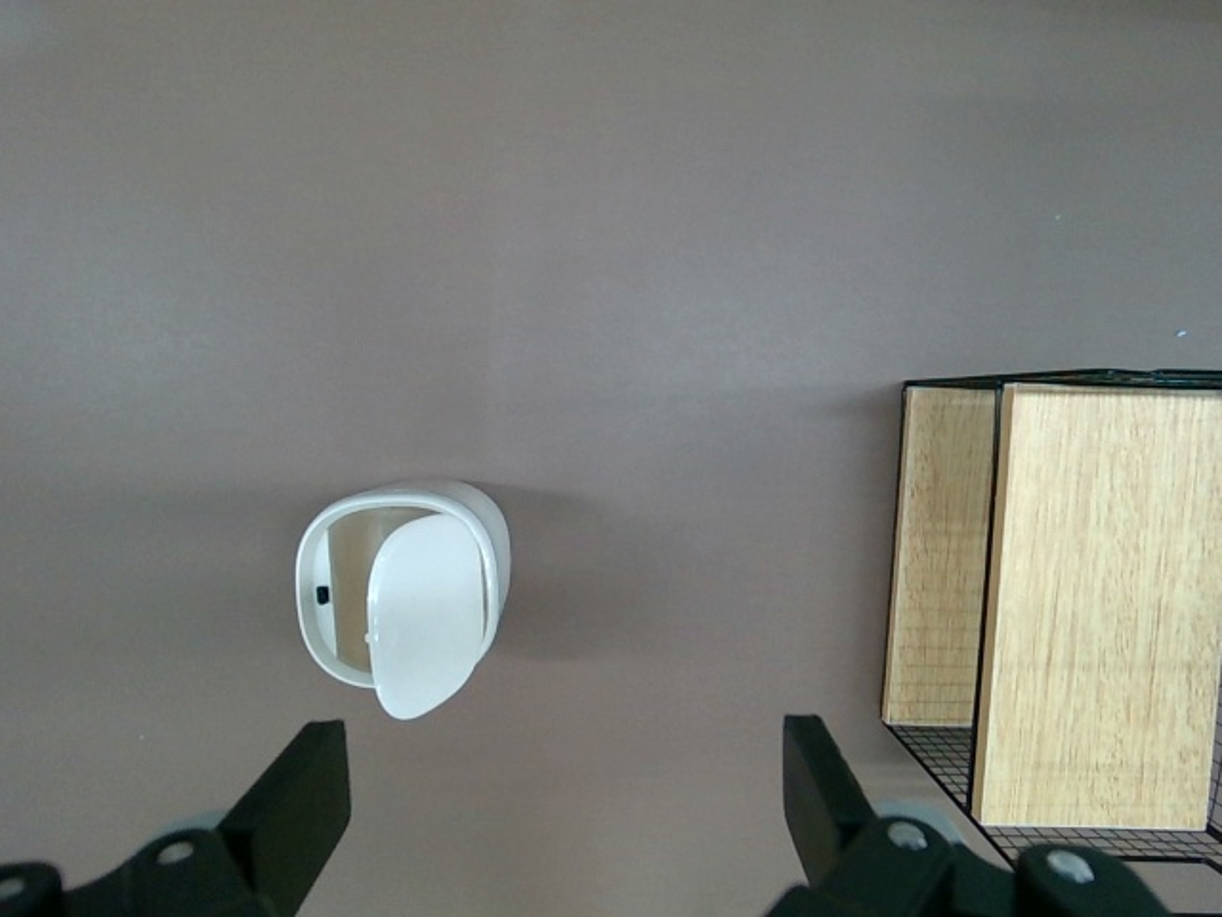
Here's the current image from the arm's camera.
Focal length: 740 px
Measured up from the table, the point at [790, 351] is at 0.000 meters.
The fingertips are 0.469 meters off the table.
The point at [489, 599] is 0.136 meters above the table.
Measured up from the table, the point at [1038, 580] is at 0.172 meters.
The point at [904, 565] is 0.018 meters above the table.
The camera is 0.620 meters above the table.
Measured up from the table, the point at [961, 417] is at 0.020 meters.
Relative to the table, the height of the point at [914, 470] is 0.018 meters.
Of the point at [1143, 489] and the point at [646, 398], the point at [1143, 489] is higher.
